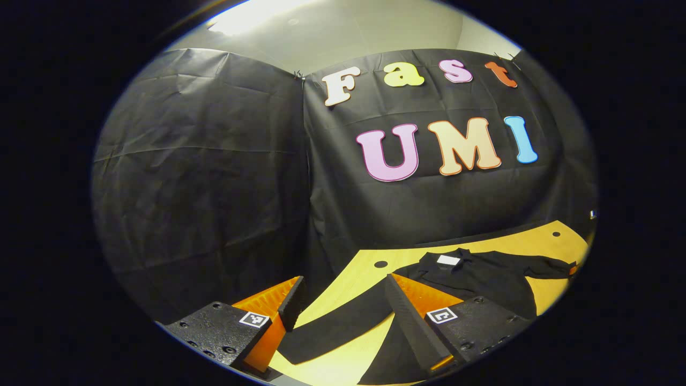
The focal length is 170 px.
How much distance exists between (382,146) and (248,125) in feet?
2.119

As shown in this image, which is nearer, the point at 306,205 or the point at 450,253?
the point at 450,253

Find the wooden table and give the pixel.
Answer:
[541, 244]

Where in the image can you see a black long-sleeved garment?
(483, 275)

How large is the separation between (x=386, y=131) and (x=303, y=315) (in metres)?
0.913

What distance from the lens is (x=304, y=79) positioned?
1.019 m

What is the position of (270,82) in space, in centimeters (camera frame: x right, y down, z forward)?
(-43.8, -77.6, 74.9)

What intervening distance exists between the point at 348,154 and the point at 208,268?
859 mm

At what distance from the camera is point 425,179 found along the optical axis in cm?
71.4

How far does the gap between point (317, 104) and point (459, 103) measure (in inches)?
34.20

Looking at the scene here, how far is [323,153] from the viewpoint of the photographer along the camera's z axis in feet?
3.171

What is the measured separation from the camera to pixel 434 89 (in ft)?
2.071

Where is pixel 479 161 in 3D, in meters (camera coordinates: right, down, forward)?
(0.643, -0.177, 0.589)

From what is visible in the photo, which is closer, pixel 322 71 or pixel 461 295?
pixel 461 295

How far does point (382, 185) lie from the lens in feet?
2.663

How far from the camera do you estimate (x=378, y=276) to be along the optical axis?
1.608ft

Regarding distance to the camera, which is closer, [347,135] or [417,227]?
[417,227]

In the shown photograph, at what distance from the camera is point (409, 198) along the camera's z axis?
755 mm

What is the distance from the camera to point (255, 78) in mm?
647
